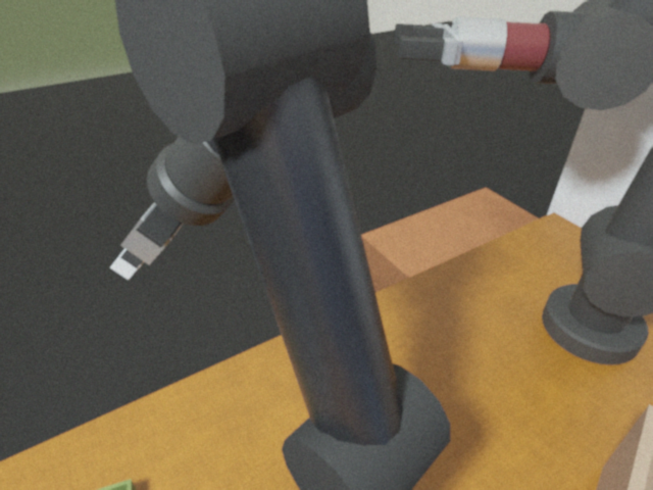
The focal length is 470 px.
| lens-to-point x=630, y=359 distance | 25 inches |
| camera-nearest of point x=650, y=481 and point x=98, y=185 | point x=650, y=481 |
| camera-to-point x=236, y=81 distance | 8 inches |
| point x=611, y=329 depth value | 25 inches |
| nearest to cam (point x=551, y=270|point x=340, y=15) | point x=340, y=15 |
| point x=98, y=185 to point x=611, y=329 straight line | 105 inches |
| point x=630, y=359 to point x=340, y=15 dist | 25 inches |
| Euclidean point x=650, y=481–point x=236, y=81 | 22 inches |
